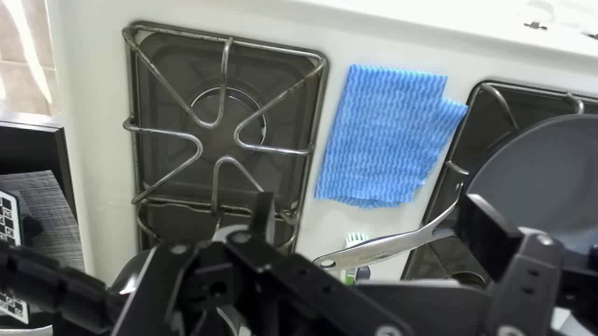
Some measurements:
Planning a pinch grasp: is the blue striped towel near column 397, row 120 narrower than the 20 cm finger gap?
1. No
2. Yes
2. Yes
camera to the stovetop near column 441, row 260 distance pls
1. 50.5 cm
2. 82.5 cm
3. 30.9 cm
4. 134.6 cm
1. 50.5 cm
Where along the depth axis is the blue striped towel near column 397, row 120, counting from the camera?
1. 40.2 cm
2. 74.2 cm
1. 40.2 cm
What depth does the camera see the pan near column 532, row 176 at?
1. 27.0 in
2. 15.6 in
2. 15.6 in
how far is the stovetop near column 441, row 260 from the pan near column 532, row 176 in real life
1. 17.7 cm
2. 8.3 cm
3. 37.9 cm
1. 17.7 cm
